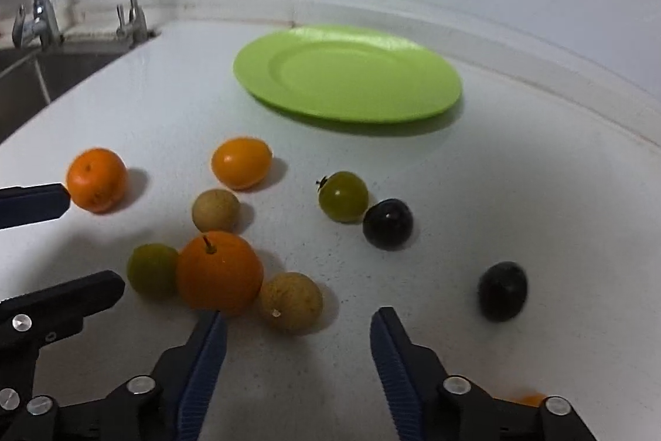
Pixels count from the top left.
open gripper how much for the green tomato at pixel x=343, y=192?
Answer:
3 cm
need distance the green tomato at pixel x=343, y=192 to the green plate at pixel x=323, y=70
Answer:
19 cm
which is nearer, the green plate at pixel x=323, y=70 or the green tomato at pixel x=343, y=192
Answer:
the green tomato
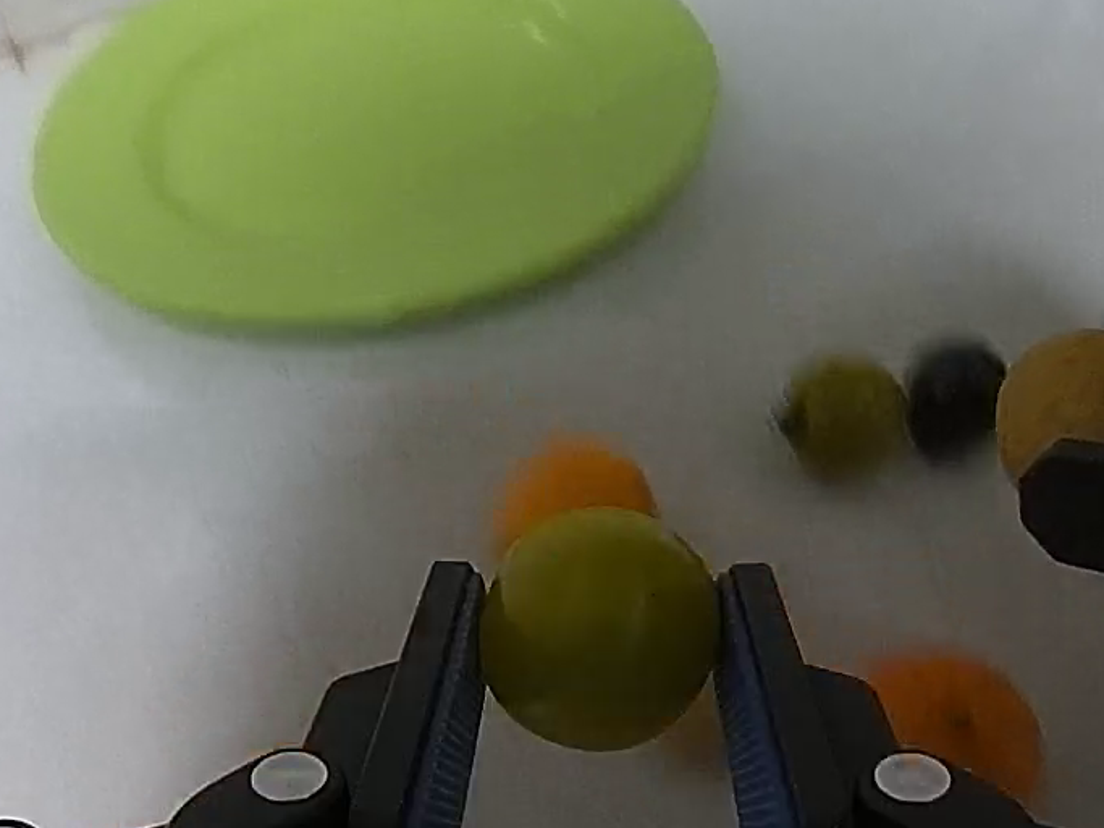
open gripper how much for the pale round fruit at pixel x=595, y=610?
Answer:
3 cm
need distance the pale round fruit at pixel x=595, y=610 to the small orange at pixel x=946, y=705
Answer:
8 cm
which is nearer, the green plate at pixel x=353, y=128 or the pale round fruit at pixel x=595, y=610
Answer:
the pale round fruit
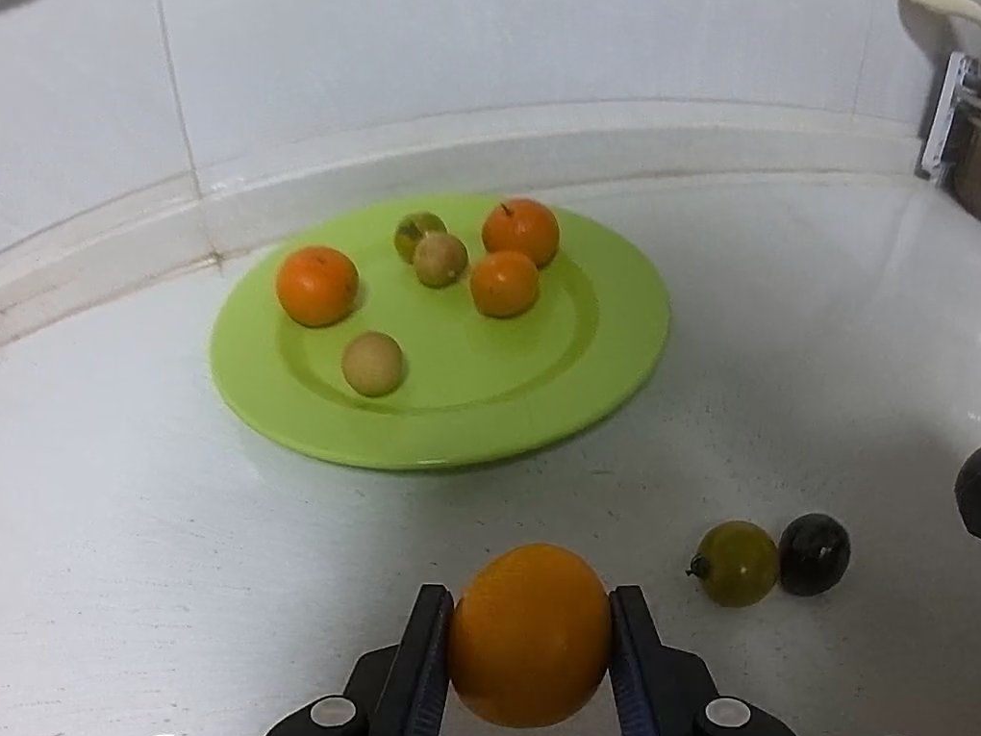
open gripper how much for the orange at pixel x=533, y=617?
Answer:
3 cm
need distance the green fruit at pixel x=736, y=561 to the lime-green plate at pixel x=485, y=392
Answer:
12 cm
which is nearer, the lime-green plate at pixel x=485, y=392 or the orange at pixel x=533, y=617
Answer:
the orange
